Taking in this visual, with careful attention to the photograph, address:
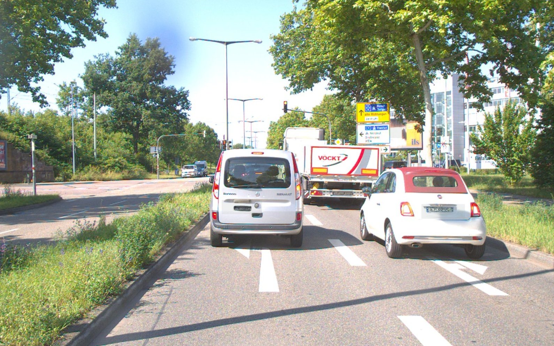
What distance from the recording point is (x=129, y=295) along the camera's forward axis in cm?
617

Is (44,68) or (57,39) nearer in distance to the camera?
(57,39)

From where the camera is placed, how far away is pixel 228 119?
41.2 metres

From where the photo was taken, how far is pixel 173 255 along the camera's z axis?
362 inches

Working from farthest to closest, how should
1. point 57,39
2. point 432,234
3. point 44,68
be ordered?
point 44,68 → point 57,39 → point 432,234

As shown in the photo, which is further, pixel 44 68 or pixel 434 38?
pixel 44 68

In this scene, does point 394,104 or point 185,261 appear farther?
point 394,104

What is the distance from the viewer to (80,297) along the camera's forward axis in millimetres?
5416

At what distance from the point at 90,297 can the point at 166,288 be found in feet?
5.50

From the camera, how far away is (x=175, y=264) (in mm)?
8633

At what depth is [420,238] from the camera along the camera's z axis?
9.01 metres

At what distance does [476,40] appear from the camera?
2031 cm

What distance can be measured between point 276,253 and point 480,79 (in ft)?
56.5

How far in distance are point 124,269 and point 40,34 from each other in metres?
20.5

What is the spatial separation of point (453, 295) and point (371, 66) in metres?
25.5

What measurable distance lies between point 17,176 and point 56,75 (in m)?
31.7

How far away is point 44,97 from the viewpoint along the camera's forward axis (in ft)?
92.9

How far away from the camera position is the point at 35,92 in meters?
28.0

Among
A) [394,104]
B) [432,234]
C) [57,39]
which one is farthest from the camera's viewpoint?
[394,104]

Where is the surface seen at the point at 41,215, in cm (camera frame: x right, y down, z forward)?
(-819, 142, 1944)

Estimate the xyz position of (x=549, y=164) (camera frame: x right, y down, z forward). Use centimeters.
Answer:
(1220, -38, 2540)

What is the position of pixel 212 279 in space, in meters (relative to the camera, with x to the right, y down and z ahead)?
(-0.85, 1.35, 7.49)

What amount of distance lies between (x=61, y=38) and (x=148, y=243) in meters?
19.5
